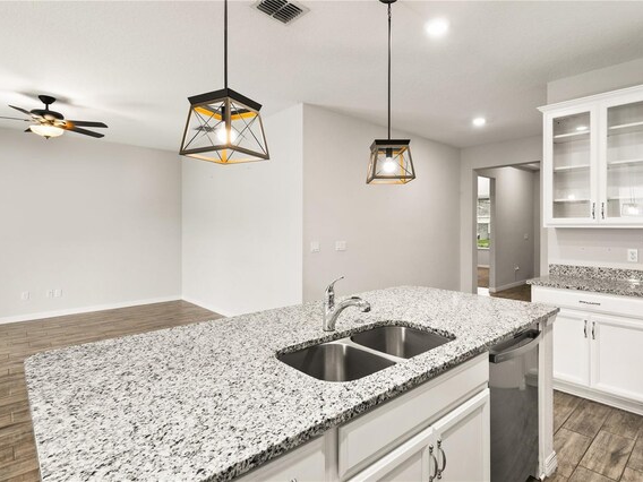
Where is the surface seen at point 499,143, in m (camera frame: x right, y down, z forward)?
(2.99, -1.64, 6.05)

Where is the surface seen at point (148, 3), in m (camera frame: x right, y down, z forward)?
(-1.13, -1.55, 2.36)

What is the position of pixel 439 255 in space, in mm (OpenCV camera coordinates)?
(2011, 240, 6132)

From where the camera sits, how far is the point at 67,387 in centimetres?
113

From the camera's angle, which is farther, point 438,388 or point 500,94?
point 500,94

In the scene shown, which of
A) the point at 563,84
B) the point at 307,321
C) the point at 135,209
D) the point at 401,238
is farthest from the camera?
the point at 135,209

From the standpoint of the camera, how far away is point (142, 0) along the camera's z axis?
2.32 m

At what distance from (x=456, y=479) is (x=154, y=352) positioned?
131 cm

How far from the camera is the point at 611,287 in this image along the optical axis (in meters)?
2.81

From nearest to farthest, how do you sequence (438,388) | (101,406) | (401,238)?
(101,406) < (438,388) < (401,238)

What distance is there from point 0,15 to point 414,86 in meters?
3.39

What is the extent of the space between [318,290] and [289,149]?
1.74m

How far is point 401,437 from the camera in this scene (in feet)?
3.95

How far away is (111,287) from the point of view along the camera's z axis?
647 cm

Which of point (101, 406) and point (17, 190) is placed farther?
point (17, 190)

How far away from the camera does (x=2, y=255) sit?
549 centimetres

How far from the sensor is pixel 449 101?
4136 millimetres

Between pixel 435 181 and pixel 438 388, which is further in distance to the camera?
pixel 435 181

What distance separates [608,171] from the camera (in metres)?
3.07

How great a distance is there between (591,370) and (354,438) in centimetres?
276

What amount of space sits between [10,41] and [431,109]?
4.10m

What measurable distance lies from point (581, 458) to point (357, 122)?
13.2 feet

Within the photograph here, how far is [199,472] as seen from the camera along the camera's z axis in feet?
2.41
